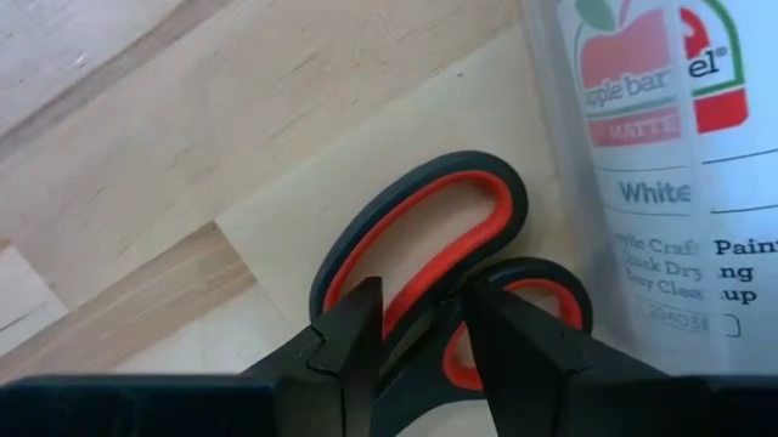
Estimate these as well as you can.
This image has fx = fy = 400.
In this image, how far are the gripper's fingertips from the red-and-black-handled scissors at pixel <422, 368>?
The fingertips are 0.9 inches from the red-and-black-handled scissors at pixel <422, 368>.
